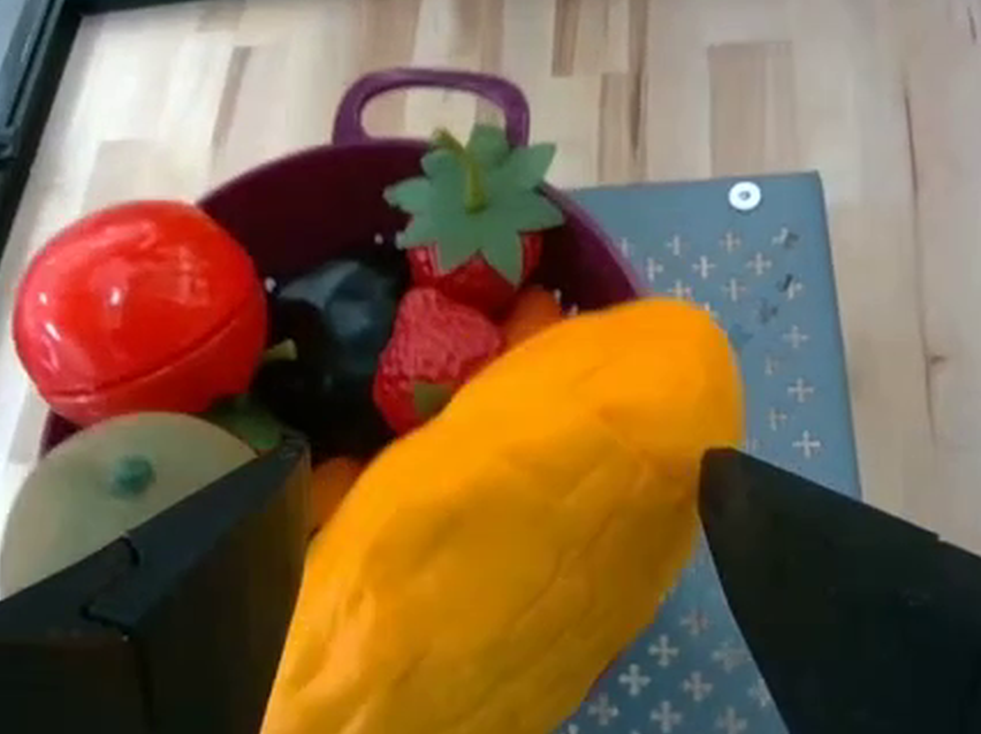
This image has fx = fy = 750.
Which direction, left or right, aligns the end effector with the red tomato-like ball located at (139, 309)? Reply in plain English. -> With the gripper as reference, the red tomato-like ball located at (139, 309) sits to the left.
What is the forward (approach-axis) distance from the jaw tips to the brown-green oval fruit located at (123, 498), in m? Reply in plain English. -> The approach depth from the fingertips to the brown-green oval fruit located at (123, 498) is about 0.018 m.
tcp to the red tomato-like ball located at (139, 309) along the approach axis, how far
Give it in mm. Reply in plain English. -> The remaining forward travel before the fingers are even with the red tomato-like ball located at (139, 309) is 56 mm.
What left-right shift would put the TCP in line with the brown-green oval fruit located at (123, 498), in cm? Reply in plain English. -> In the left-right direction, the brown-green oval fruit located at (123, 498) is displaced from the claw by 6.6 cm left.
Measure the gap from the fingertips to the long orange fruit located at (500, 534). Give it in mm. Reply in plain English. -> The distance separating the long orange fruit located at (500, 534) from the fingertips is 11 mm.
